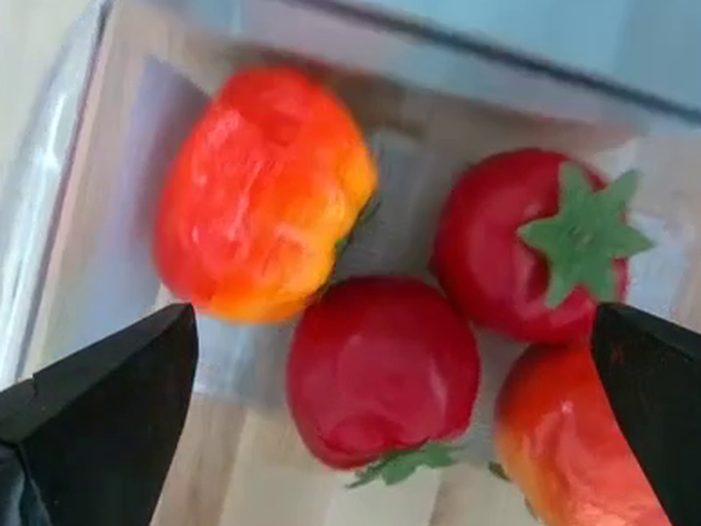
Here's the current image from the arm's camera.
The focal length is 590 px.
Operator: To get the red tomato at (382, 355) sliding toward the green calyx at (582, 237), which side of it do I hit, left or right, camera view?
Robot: left
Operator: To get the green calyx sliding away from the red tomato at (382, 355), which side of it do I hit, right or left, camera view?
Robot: left
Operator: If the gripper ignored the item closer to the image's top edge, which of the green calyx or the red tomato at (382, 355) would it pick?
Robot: the red tomato
